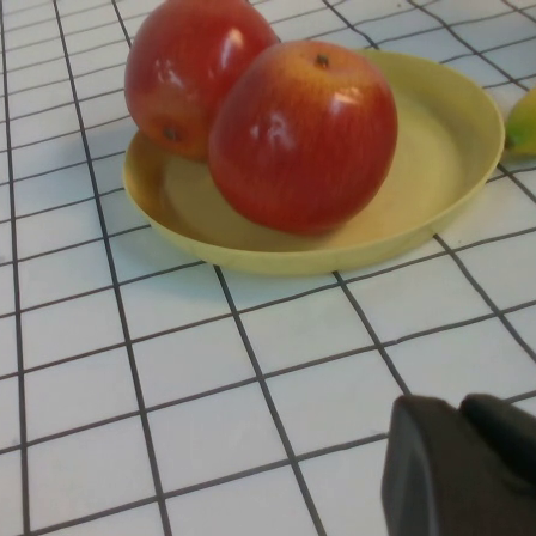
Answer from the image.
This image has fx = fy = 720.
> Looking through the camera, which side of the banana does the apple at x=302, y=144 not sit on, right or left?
right
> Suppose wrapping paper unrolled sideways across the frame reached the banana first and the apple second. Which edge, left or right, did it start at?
right
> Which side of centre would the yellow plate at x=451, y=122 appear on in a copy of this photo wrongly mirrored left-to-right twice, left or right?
right
